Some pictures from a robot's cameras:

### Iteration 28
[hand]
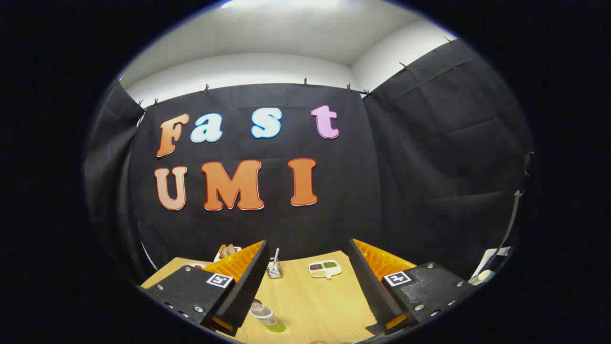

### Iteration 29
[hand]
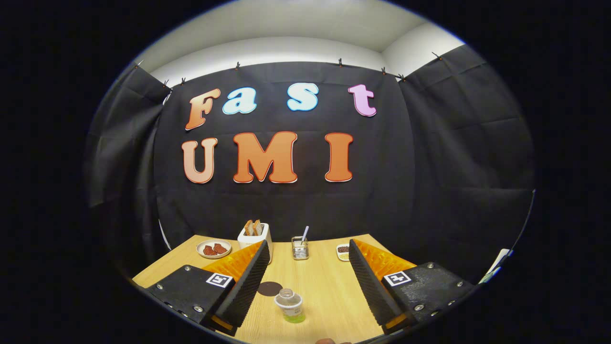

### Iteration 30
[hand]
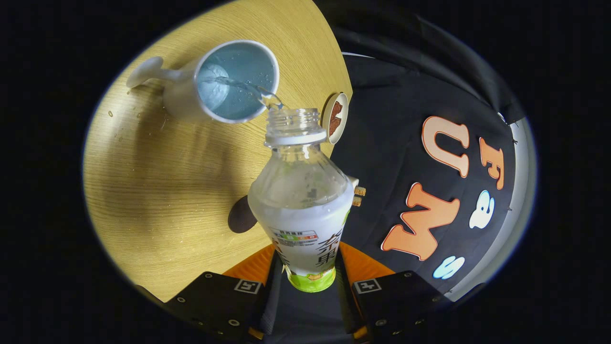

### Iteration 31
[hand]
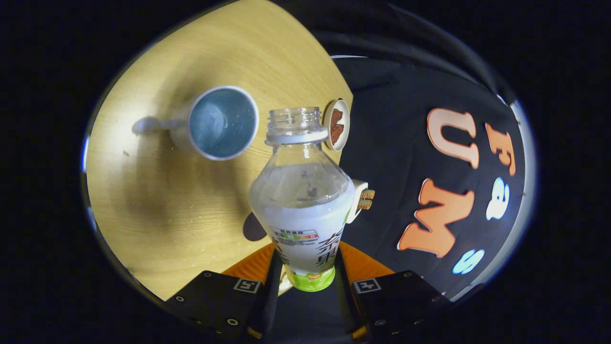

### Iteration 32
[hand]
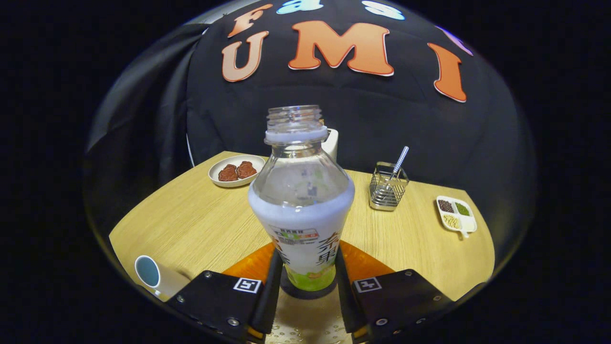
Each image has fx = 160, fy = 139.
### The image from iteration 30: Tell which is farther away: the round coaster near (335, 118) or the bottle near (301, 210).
The round coaster.

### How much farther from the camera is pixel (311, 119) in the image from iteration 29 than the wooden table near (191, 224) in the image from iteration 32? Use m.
0.538 m.

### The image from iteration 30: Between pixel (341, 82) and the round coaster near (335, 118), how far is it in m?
0.180 m.

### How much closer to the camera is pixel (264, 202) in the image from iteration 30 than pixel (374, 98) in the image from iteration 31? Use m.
0.572 m.

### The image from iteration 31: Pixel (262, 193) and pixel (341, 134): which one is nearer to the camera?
Pixel (262, 193).

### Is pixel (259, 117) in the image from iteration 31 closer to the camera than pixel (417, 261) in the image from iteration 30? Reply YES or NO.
YES.

